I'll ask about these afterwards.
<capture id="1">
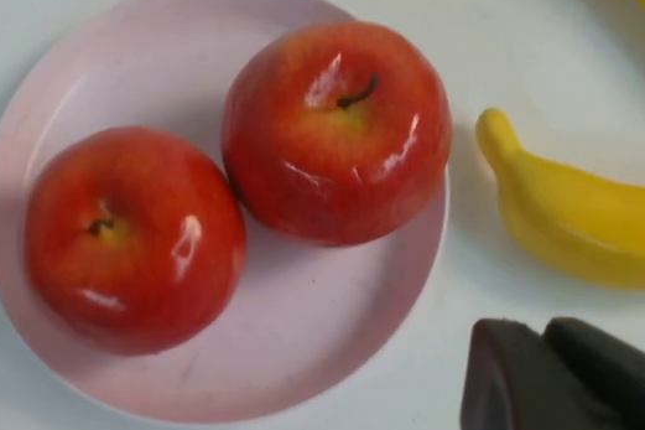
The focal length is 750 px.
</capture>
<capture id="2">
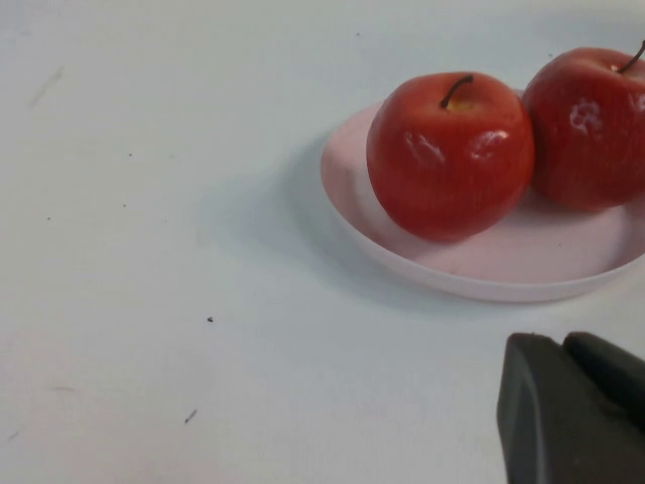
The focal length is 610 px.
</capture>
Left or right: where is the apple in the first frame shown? Left.
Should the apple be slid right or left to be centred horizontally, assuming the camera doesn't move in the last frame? Left.
